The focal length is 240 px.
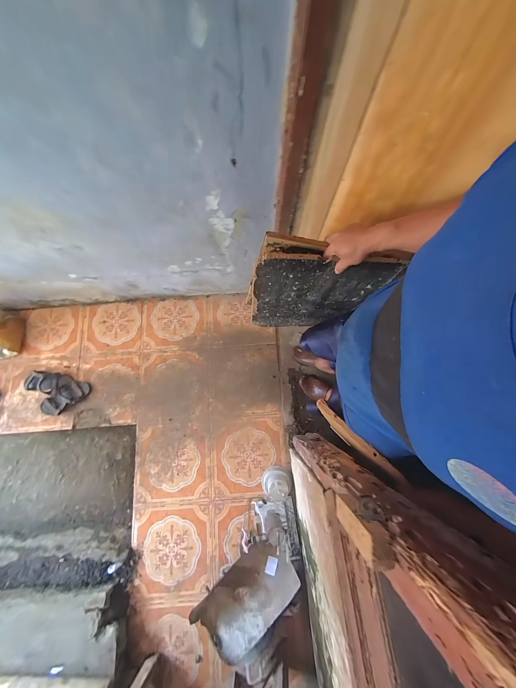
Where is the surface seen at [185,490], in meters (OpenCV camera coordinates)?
(-0.377, 0.763, 1.240)

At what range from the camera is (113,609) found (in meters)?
1.061

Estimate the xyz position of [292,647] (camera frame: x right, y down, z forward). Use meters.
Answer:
(0.159, 1.420, 1.112)

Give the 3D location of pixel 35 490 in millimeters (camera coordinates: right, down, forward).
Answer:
(-1193, 788, 1277)

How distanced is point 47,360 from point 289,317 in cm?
145.4

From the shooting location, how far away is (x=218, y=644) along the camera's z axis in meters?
1.002

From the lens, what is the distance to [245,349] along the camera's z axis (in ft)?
4.618

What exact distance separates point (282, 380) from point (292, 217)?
2.774ft

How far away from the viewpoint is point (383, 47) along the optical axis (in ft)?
1.313

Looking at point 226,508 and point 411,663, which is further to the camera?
point 226,508

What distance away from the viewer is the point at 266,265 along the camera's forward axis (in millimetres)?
612

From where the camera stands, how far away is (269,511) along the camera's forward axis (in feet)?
3.902

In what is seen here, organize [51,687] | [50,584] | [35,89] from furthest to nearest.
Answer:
[50,584] → [51,687] → [35,89]

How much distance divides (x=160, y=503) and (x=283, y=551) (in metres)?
0.653

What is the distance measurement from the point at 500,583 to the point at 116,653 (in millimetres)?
1631

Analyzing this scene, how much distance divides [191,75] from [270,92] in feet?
0.632

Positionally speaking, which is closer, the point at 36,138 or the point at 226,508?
the point at 36,138

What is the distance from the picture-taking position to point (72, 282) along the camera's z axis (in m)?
1.209

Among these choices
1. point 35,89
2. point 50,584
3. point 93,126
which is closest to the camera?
point 35,89

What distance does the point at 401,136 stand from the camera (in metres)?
0.468

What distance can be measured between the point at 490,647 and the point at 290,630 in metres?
1.508

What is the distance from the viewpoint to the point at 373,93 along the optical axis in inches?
17.33

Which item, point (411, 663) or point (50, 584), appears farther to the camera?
point (50, 584)
